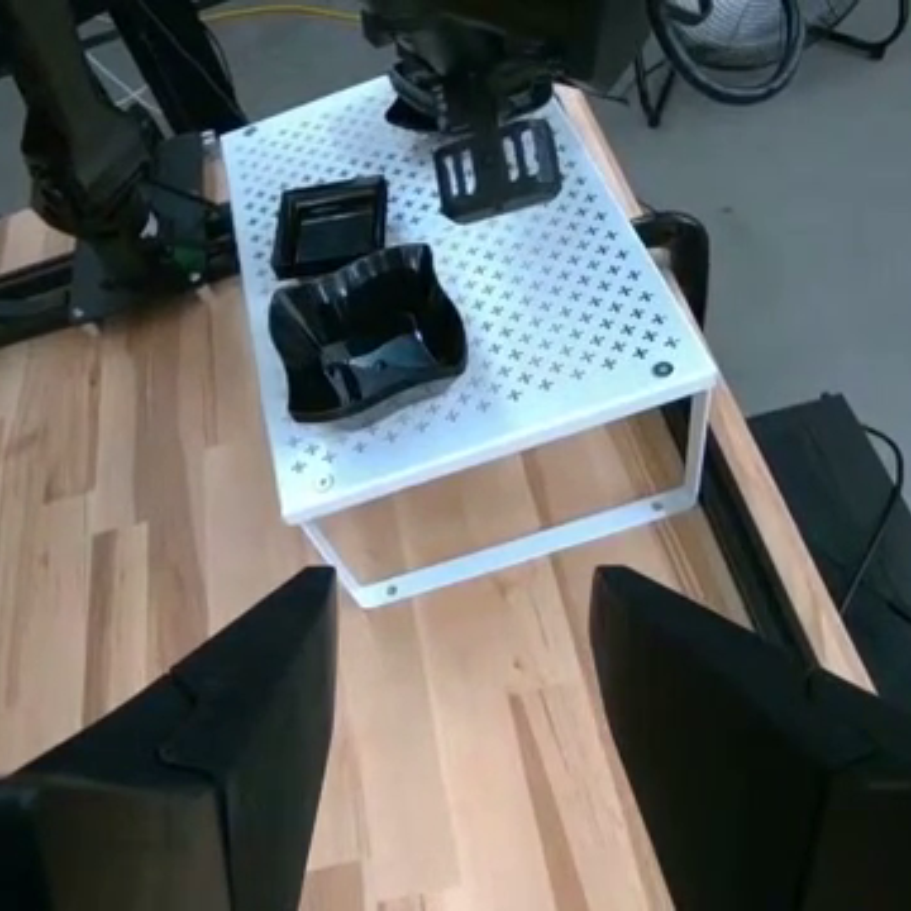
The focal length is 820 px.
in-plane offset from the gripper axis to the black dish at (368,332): 1.1 inches left; 1.4 inches down
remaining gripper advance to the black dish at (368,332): 13.0 inches
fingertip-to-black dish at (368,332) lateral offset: 1.1 inches left
